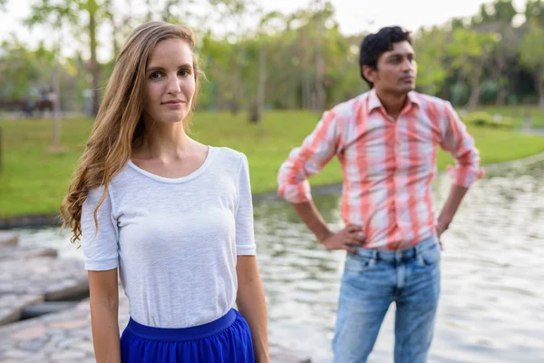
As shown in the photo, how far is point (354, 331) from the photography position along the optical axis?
3324mm

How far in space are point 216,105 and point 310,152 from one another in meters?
69.6

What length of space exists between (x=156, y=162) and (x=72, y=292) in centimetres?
583

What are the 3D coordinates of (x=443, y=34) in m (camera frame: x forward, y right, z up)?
(47.03, 11.87, 10.18)

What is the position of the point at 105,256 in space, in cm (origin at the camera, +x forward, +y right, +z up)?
(208, -51, -23)

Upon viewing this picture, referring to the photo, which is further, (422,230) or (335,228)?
(335,228)

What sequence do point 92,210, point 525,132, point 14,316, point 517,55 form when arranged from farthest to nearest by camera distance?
1. point 517,55
2. point 525,132
3. point 14,316
4. point 92,210

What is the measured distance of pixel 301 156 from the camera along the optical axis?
11.9ft

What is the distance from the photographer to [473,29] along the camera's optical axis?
63562mm

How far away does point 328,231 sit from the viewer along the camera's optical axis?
148 inches

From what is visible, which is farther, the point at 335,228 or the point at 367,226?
the point at 335,228

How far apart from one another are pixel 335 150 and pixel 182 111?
150 cm

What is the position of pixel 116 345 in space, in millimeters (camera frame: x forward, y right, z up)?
(2139, -489, -514)

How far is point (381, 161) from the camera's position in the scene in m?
3.39

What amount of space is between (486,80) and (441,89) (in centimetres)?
425

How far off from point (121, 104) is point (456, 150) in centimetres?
216

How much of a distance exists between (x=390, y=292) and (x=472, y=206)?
1024 centimetres

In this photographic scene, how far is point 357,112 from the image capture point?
11.4 ft

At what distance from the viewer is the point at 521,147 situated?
26.5 m

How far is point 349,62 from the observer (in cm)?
4728

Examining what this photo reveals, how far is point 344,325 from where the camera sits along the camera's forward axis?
3367 millimetres

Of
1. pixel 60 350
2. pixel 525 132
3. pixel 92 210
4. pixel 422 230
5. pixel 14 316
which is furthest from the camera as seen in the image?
pixel 525 132

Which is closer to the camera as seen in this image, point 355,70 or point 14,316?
point 14,316
